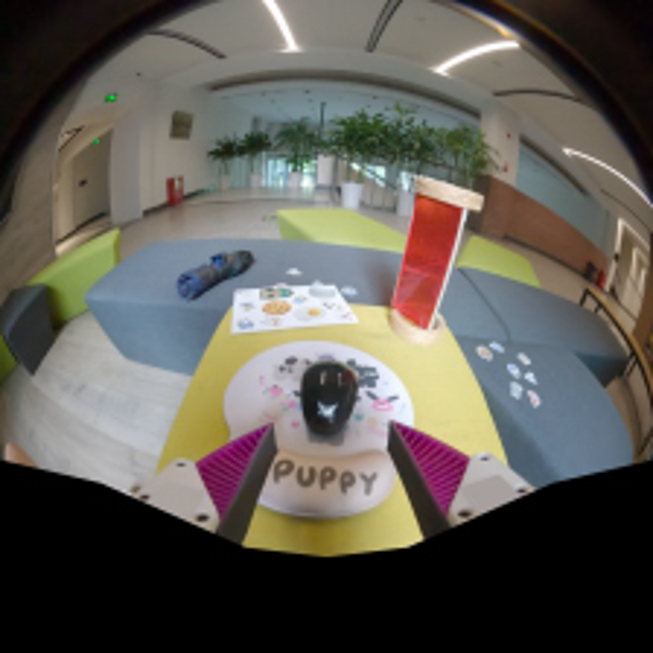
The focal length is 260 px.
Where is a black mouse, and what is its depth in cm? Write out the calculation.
Pixel: (330, 389)
Edge pixels: (329, 362), (329, 435)
Size in pixels = 435 − 362 = 73 px
Actual size ≈ 7.8 cm
Depth = focal length × actual size / size in pixels = 260 × 7.8 / 73 = 27.8 cm
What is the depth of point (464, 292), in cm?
70.3
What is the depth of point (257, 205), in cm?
369.0
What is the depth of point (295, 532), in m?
0.17
